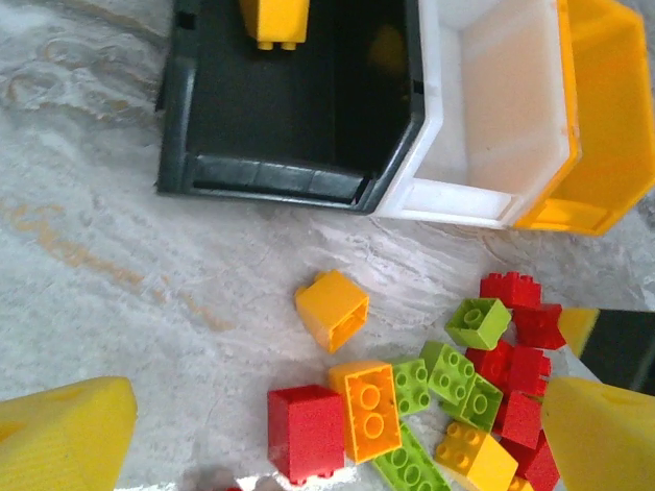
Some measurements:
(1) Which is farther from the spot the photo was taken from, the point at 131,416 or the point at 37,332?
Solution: Out of the point at 131,416 and the point at 37,332, the one further from the camera is the point at 37,332.
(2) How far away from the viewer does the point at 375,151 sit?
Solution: The distance between the lens and the point at 375,151 is 22.7 centimetres.
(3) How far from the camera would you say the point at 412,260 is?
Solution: Looking through the camera, the point at 412,260 is about 29.2 centimetres away.
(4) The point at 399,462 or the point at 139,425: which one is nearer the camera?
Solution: Looking at the point at 399,462 and the point at 139,425, what sits nearer the lens is the point at 139,425.
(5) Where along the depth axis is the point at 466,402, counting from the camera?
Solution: The camera is separated from the point at 466,402 by 27.8 centimetres.
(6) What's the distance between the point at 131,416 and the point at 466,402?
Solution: The vector from the point at 131,416 to the point at 466,402 has a length of 24.1 centimetres.
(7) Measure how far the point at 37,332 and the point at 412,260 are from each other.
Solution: Between the point at 37,332 and the point at 412,260, the distance is 22.2 centimetres.
